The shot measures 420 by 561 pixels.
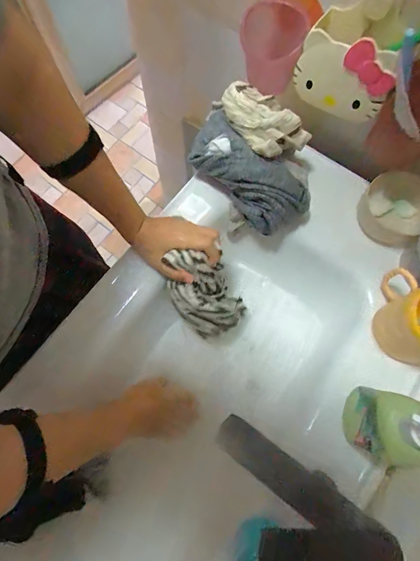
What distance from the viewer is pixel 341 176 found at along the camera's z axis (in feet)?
1.782

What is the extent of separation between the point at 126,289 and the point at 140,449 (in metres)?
0.274

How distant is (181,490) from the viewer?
521 millimetres

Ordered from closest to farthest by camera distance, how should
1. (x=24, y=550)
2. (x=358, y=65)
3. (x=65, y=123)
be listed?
(x=65, y=123) < (x=358, y=65) < (x=24, y=550)

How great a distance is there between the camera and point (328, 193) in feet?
1.796

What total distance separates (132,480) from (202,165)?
0.518 metres

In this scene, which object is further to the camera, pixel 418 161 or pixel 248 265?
pixel 248 265

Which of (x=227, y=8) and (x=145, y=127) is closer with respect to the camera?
(x=227, y=8)

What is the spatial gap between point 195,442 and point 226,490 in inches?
3.30

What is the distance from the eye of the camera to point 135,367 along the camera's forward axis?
58.2 cm

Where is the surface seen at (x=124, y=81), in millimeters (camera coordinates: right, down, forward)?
(-400, -928, 1458)

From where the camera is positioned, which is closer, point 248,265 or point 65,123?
point 65,123

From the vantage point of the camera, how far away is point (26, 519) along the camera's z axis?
1.443ft

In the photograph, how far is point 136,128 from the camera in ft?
5.481

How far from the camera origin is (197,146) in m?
0.504

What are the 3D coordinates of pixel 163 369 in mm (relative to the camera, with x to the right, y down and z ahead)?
(-85, 162, 586)

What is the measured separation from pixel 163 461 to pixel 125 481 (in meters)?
0.065

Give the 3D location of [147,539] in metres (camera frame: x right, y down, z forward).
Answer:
(-0.094, 0.382, 0.480)

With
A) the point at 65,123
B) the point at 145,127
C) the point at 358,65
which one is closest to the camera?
the point at 65,123

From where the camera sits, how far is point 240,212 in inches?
19.99

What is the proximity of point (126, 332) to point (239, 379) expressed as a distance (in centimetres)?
22.0

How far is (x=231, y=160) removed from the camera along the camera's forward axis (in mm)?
470

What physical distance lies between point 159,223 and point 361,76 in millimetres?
317
